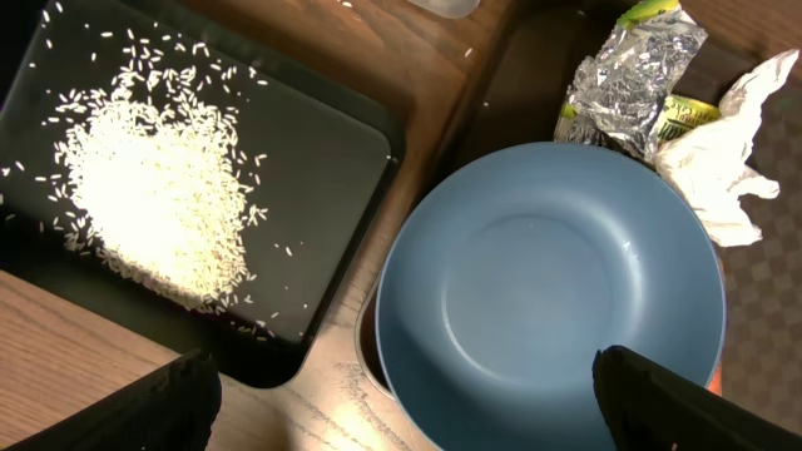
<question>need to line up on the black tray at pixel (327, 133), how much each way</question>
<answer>Left: 51 mm, then up: 9 mm.</answer>
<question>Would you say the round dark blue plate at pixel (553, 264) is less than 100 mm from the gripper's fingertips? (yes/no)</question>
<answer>No.</answer>
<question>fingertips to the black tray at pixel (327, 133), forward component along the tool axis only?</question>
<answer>200 mm.</answer>
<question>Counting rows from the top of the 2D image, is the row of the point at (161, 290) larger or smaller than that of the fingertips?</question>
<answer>Smaller.</answer>
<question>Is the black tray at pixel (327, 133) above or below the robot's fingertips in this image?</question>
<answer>Above.</answer>
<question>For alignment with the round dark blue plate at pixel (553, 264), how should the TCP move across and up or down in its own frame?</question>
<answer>Right: 102 mm, then down: 73 mm.</answer>
